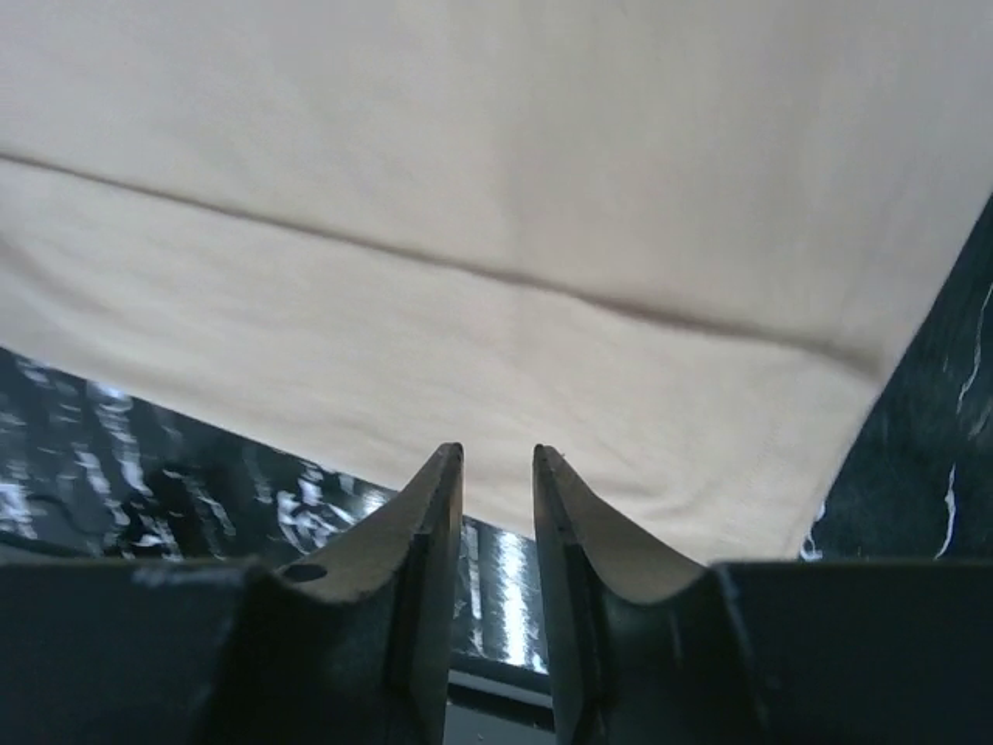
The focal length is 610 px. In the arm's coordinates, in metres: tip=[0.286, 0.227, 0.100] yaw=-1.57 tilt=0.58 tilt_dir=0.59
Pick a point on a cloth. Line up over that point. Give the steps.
Cloth: pixel (646, 236)
Where the gripper would land: (578, 344)
Gap right in the picture ~ 0.021 m
Gap up in the picture ~ 0.041 m
Picture right, in the arm's axes = (cos(yaw), sin(yaw)) = (cos(-1.57), sin(-1.57)) = (0.001, -1.000)
Picture up, in the arm's axes = (-sin(yaw), cos(yaw)) = (1.000, 0.001)
Move = gap right * picture right + gap up * picture up = 0.021 * (0.001, -1.000) + 0.041 * (1.000, 0.001) = (0.041, -0.021) m
Target = tip + move = (0.286, 0.227) + (0.041, -0.021) = (0.327, 0.206) m
Length of the move = sqrt(0.041**2 + (-0.021)**2) = 0.046 m
Already lined up (within 0.02 m)? 0.046 >= 0.02, so no
